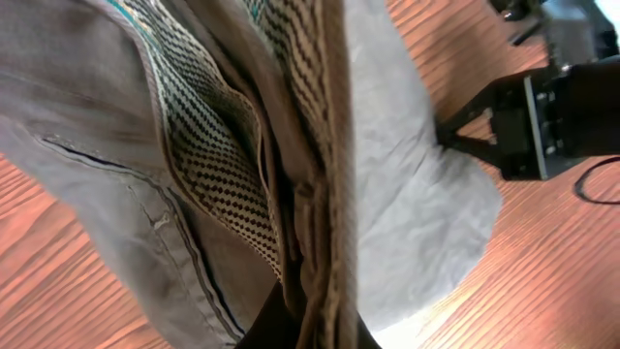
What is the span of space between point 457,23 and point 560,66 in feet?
0.39

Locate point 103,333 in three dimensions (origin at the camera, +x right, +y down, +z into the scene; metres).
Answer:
(-0.165, 0.125, 0.247)

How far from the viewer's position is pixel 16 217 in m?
0.23

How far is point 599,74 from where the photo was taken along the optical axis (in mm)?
170

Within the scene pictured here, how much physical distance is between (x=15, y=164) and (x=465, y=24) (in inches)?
14.95

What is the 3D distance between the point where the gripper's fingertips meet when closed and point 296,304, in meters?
0.02

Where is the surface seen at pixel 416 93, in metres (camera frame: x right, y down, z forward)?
(0.093, -0.073, 0.280)

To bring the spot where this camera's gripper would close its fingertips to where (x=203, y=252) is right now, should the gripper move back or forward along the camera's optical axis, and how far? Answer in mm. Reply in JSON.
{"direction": "forward", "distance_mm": 137}

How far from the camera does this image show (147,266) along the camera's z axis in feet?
0.76

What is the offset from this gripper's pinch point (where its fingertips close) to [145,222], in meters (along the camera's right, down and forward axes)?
(-0.118, 0.000, 0.130)

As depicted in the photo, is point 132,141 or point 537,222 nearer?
point 132,141

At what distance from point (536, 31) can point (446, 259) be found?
18.5 centimetres

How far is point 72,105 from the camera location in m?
0.21

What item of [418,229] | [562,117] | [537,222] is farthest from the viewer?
[537,222]

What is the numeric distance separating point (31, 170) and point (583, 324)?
54.6 cm

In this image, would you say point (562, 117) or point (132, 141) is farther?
point (132, 141)

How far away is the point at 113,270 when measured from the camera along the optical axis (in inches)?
9.53

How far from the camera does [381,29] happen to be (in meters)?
0.27

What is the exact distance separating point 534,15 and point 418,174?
0.450ft

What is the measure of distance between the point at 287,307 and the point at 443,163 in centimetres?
24.9

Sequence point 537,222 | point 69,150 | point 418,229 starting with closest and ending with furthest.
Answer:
point 69,150 < point 418,229 < point 537,222

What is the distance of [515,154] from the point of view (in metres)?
0.19

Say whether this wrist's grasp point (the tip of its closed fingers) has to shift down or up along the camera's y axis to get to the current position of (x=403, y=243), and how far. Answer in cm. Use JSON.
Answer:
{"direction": "down", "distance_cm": 2.6}

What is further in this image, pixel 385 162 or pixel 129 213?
pixel 385 162

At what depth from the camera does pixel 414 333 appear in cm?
30.5

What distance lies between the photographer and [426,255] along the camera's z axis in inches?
10.80

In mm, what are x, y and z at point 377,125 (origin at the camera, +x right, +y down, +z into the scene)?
(58, -44, 276)
